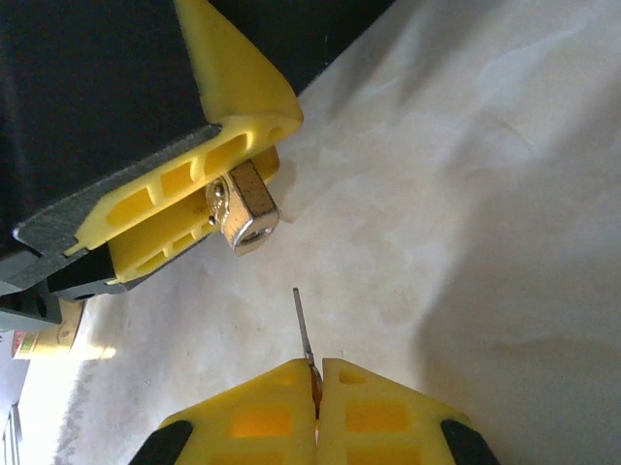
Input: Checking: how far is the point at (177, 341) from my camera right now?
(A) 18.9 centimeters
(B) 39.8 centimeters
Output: A
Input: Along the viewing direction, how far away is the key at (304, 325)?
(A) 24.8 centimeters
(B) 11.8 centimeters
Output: B
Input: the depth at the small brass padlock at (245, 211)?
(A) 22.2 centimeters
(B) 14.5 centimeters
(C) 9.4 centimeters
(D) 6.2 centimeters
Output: C
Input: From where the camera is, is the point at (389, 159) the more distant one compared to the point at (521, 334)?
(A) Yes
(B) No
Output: A
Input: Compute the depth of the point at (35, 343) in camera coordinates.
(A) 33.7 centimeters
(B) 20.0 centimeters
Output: A
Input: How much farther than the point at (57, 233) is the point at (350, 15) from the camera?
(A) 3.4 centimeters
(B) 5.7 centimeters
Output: B
